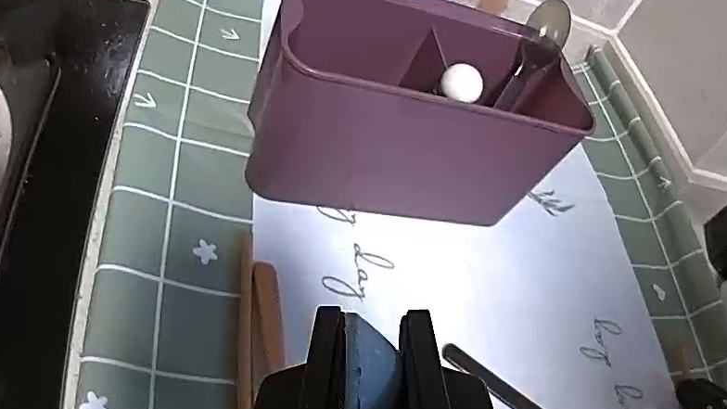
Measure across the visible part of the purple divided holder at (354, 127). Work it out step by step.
Actual span ≈ 13.5 cm
Edge pixels: (397, 214), (449, 2)
Apparent span = √((449 − 397)² + (214 − 2)²) = 218 px
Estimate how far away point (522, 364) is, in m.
0.32
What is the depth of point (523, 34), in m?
0.35
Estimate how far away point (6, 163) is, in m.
0.26
